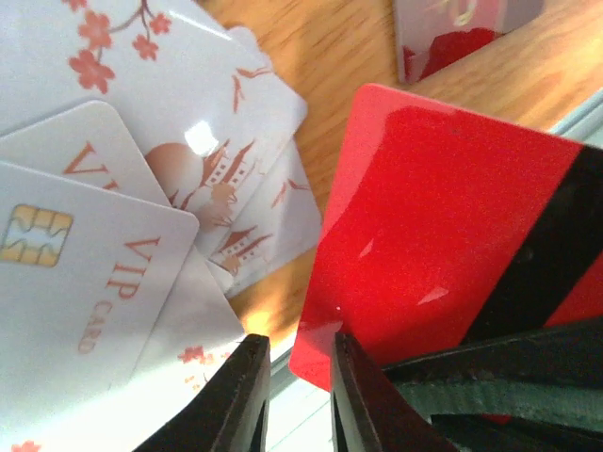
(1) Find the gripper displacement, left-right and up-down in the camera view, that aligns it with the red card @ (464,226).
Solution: 3.0 cm right, 4.2 cm up
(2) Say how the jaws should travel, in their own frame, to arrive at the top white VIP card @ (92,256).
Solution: 4.1 cm left, 3.5 cm up, 1.0 cm back
